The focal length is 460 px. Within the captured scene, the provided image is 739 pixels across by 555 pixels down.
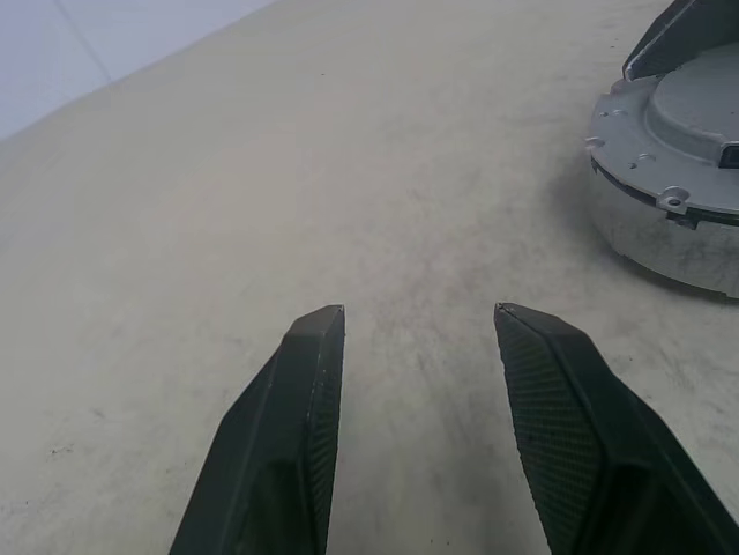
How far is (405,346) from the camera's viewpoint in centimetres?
14.0

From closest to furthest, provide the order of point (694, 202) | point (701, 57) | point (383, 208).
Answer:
point (694, 202) < point (701, 57) < point (383, 208)

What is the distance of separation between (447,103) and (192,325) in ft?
0.54

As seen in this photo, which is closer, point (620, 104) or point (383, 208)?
point (620, 104)

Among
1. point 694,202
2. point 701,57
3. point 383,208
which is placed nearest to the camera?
point 694,202

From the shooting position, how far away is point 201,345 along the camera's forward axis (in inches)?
6.45

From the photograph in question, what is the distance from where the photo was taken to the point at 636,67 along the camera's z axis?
0.490 feet

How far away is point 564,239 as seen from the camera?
15.3cm

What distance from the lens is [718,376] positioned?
11.0 cm

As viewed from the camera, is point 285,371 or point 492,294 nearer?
point 285,371

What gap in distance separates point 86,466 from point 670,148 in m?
0.20

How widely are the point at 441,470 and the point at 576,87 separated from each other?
19.0 centimetres

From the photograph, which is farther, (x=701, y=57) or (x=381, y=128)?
(x=381, y=128)

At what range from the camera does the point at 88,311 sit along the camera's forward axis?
0.20m

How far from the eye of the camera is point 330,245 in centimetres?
18.3

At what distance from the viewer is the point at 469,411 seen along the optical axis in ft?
0.39

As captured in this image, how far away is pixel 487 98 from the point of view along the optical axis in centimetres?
22.8

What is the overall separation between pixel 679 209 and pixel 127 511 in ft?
0.55

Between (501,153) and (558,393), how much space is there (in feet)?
0.48

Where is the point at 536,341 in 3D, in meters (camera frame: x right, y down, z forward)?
(0.029, 0.011, 0.080)

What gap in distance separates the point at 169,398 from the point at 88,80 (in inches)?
19.36

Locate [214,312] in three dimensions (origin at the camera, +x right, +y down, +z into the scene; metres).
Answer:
(-0.059, 0.013, 0.175)

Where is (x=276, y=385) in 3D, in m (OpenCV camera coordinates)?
(-0.014, 0.016, 0.069)
